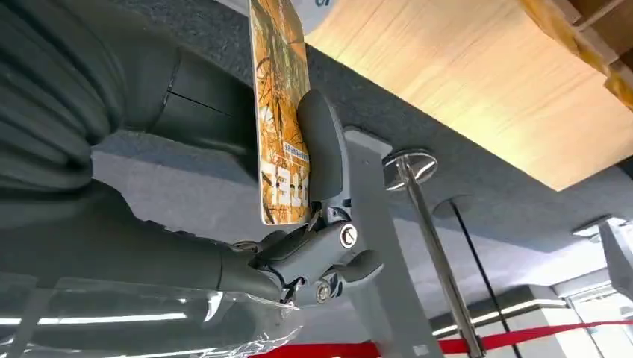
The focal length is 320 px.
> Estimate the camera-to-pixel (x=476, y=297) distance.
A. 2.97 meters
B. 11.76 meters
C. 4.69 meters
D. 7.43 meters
C
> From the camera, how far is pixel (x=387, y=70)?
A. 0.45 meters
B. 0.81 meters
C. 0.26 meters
C
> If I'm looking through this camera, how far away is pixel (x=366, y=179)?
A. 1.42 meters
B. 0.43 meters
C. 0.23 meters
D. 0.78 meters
A
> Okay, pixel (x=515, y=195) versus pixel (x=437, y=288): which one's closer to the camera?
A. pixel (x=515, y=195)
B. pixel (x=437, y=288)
A
